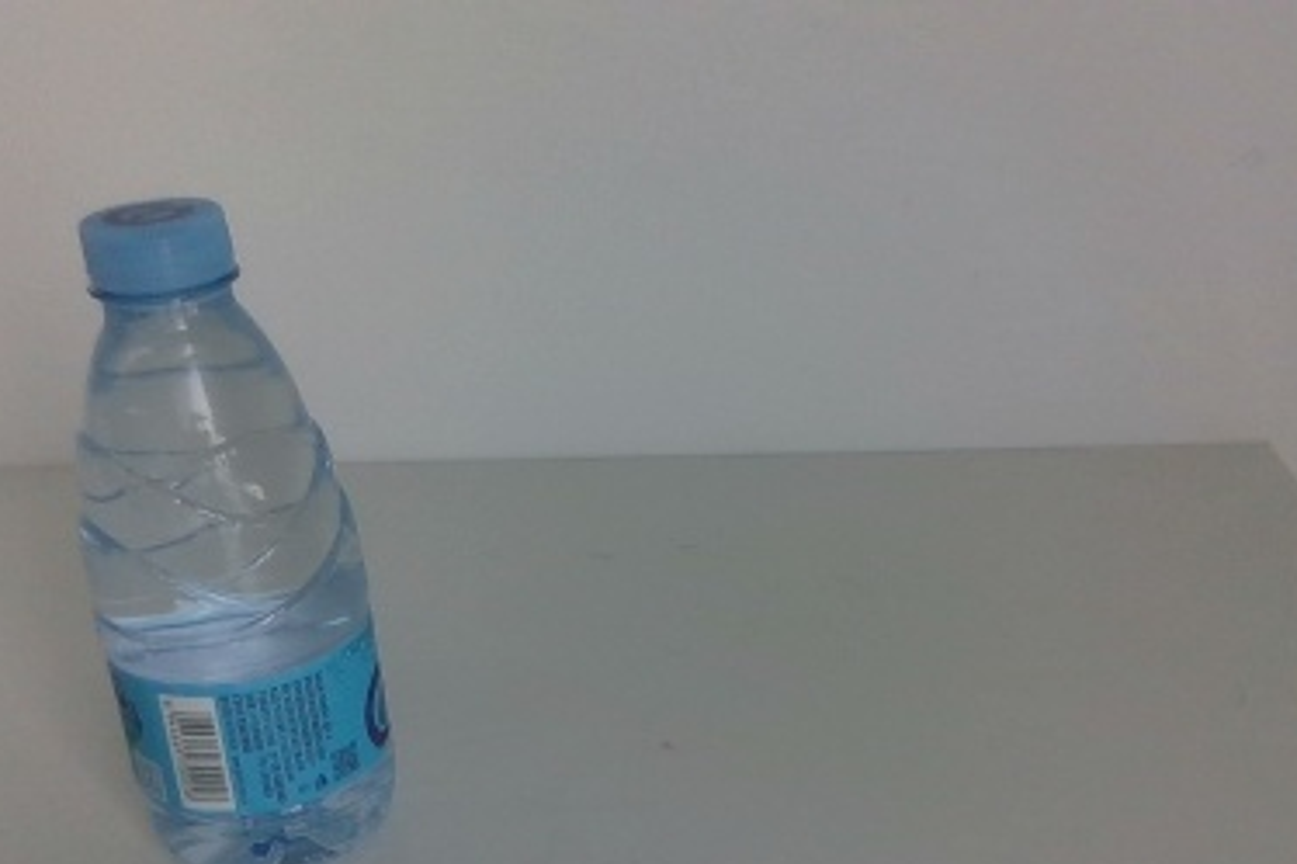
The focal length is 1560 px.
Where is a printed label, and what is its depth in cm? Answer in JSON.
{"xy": [251, 747], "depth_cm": 38.5}
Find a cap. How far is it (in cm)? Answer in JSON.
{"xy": [161, 241], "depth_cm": 33.5}
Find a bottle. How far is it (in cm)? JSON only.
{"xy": [220, 553], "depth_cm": 36.4}
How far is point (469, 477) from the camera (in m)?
0.644
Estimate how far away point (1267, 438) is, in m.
0.625
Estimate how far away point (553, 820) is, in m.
0.427
